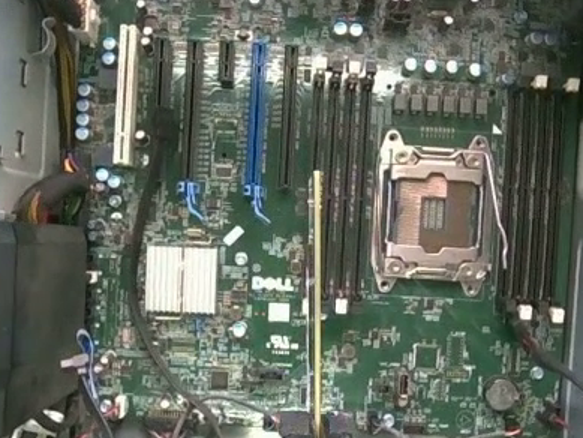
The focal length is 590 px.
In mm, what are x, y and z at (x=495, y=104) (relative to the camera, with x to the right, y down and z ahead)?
(132, -74, 385)

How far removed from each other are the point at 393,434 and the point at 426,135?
19.2 cm

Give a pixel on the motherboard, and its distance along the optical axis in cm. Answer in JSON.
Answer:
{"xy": [260, 288], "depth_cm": 38.0}

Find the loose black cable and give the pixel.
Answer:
(131, 273)

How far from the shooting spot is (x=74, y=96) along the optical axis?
1.225 ft

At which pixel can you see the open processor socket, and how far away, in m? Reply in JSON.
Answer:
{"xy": [426, 206], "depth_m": 0.380}

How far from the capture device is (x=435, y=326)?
0.381 metres

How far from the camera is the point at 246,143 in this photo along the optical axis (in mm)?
379

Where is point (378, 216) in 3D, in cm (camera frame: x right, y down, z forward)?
(5.6, -0.1, 37.9)

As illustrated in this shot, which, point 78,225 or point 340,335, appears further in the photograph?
point 340,335

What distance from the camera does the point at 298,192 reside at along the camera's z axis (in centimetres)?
38.2

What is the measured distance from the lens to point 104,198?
0.380 m

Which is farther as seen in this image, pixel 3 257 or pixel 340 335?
pixel 340 335

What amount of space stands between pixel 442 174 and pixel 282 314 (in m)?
0.136

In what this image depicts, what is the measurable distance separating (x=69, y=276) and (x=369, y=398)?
0.659 ft

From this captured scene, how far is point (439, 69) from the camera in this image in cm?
38.5

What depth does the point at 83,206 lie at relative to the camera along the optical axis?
0.350 m

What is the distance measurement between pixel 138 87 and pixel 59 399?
0.643 feet

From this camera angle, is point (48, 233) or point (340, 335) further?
point (340, 335)

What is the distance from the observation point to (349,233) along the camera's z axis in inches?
14.90
